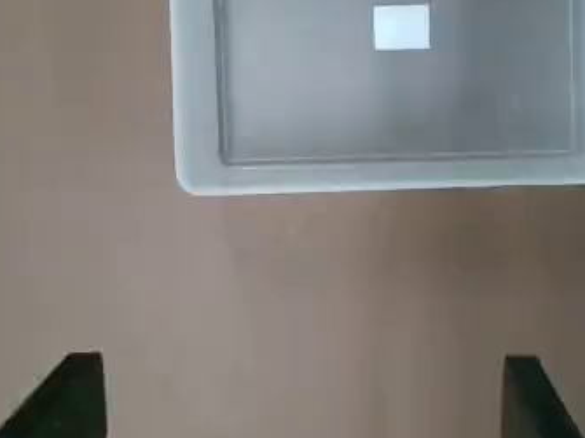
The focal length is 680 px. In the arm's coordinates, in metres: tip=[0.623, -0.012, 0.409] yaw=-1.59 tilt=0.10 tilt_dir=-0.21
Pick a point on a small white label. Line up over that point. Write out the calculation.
Small white label: at (400, 27)
Spot straight below the gripper: (332, 194)
Error right in the image ≈ 0.057 m
Error up in the image ≈ 0.139 m
Image right, in the arm's axes = (cos(yaw), sin(yaw)) = (cos(-1.59), sin(-1.59)) = (-0.019, -1.000)
Image up, in the arm's axes = (-sin(yaw), cos(yaw)) = (1.000, -0.019)
Move = error right × image right + error up × image up = 0.057 × (-0.019, -1.000) + 0.139 × (1.000, -0.019) = (0.138, -0.060) m
Goal = tip + move = (0.623, -0.012) + (0.138, -0.060) = (0.761, -0.072) m
Distance to move = √(0.138² + (-0.060)²) = 0.150 m
Lined up before the move (within 0.02 m)? 0.150 ≥ 0.02, so no
